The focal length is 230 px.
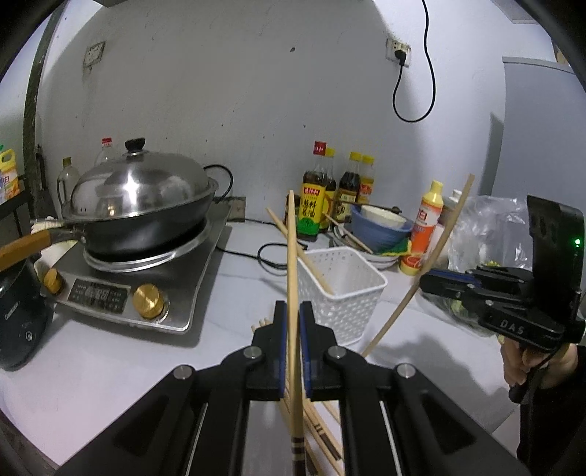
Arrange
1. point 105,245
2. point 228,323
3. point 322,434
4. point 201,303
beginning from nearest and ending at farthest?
point 322,434, point 105,245, point 228,323, point 201,303

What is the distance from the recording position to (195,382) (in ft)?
0.207

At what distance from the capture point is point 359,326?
300mm

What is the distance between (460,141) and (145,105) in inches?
43.06

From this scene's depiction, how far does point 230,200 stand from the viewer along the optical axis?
2.118 ft

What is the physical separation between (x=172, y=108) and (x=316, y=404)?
747mm

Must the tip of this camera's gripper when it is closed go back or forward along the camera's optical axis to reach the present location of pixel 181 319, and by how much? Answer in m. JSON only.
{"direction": "forward", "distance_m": 0.115}

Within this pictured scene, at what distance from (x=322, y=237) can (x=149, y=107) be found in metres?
0.660

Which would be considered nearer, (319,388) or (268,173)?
(319,388)

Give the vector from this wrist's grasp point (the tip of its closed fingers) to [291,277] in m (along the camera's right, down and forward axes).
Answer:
(0.001, -0.017, 0.015)

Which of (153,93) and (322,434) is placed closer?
(322,434)

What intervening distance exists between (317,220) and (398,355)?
38.3cm

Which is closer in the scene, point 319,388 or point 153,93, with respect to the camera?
point 319,388

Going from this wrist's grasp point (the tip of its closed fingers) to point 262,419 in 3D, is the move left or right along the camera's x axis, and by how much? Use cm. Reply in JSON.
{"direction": "left", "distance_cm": 3.3}

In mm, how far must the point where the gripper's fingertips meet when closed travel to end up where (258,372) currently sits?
59

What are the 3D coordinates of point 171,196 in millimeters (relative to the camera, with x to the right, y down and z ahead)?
(-180, -81, 301)

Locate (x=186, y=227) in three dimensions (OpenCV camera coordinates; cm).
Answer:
(-17.0, -3.7, 34.3)

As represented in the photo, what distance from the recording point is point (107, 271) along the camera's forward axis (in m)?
0.270

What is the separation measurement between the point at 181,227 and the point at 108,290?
0.507 feet

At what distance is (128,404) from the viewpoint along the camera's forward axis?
17.6 cm

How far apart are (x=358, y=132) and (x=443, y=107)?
378 millimetres

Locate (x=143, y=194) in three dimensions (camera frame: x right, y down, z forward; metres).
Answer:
(-0.214, -0.080, 0.270)

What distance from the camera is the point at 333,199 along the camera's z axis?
0.621 m

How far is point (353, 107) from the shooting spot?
54.7 centimetres

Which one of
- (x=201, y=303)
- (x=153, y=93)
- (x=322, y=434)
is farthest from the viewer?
(x=153, y=93)

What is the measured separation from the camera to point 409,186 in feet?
2.258

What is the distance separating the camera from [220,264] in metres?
0.471
